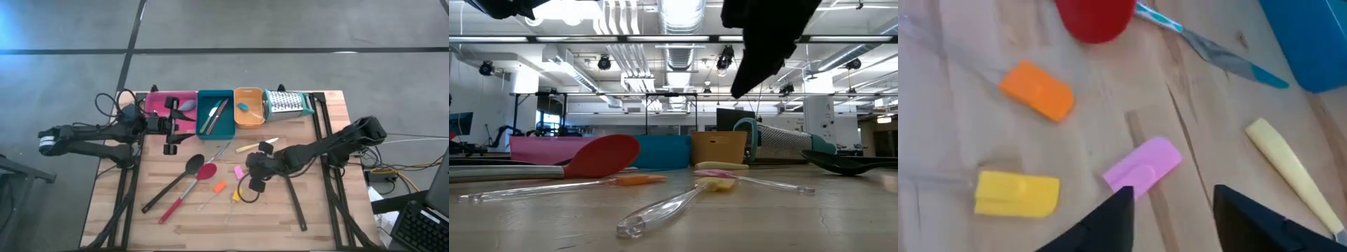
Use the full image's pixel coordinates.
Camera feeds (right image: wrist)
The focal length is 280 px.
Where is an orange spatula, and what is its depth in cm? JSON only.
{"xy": [1036, 89], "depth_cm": 22.8}
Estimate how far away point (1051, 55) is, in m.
0.243
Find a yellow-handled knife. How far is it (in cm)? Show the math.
Position in the image: (1292, 172)
Edges: (1296, 193), (1313, 180)
Span in pixels = √((1313 - 1296)² + (193 - 180)²) = 21 px
Actual span ≈ 1.7 cm
Distance from the camera = focal length × actual span / span in pixels = 280 × 1.7 / 21 = 22.7 cm
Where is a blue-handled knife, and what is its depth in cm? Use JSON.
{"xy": [1223, 51], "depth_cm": 25.8}
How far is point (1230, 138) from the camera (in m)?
0.237
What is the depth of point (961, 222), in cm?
20.3
